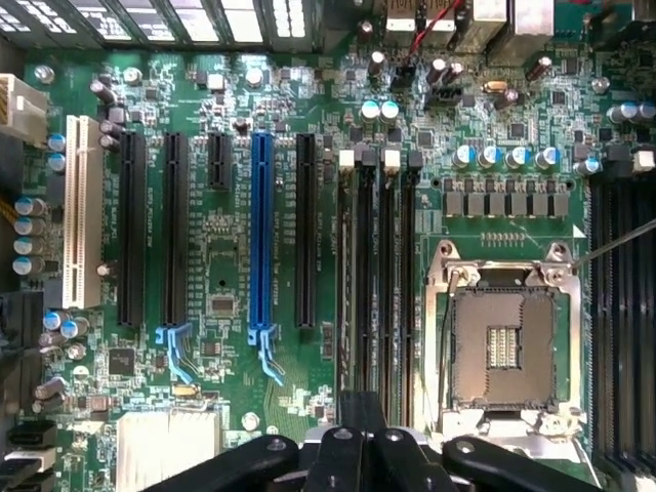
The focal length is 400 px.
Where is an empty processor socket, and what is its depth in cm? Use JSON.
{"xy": [505, 343], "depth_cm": 19.4}
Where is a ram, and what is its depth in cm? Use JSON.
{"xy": [351, 297], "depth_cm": 19.2}
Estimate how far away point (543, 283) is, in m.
0.194
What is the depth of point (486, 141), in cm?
19.7
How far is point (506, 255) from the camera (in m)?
0.196
